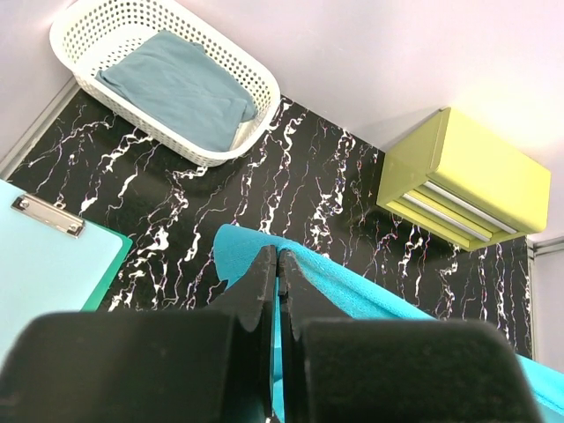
What's the depth of the point at (492,275) in this frame? Reply in plain English.
In camera coordinates, the point at (492,275) has a depth of 83.4 centimetres.
Using depth, how far is the point at (391,188) from the point at (489,231)? Reply in plain English.
A straight line from the point at (391,188) to the point at (489,231) would be 24.2 centimetres long.
What's the distance from my viewpoint to the point at (442,189)? Reply in plain English.
The point at (442,189) appears at a camera distance of 65.6 centimetres.
what is distance of the point at (521,155) to the camera
Reply in plain English.
The estimated depth of the point at (521,155) from the camera is 68.8 centimetres.
What's the z-distance of the point at (300,241) from the camera? Reply in plain English.
The picture puts the point at (300,241) at a depth of 65.9 centimetres.
I'm wondering how far the point at (458,129) is from the point at (492,275). Reply in plain English.
The direct distance between the point at (492,275) and the point at (458,129) works out to 40.7 centimetres.
